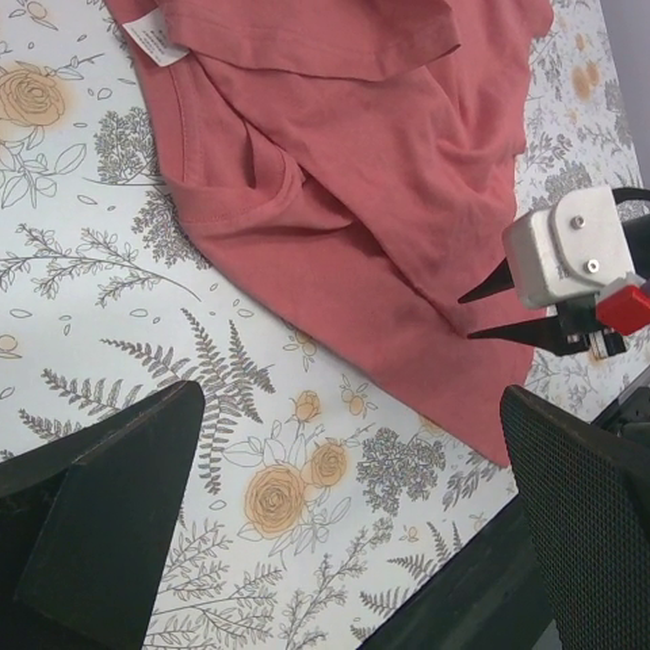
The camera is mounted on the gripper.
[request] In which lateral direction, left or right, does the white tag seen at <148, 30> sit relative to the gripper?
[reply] I'd say left.
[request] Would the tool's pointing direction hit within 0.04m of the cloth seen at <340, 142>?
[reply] No.
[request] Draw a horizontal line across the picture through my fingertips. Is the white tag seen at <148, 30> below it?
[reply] No.
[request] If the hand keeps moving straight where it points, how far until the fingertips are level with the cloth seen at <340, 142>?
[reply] About 22.3cm, forward only.
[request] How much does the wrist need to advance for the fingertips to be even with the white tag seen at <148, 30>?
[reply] Roughly 21.2cm.
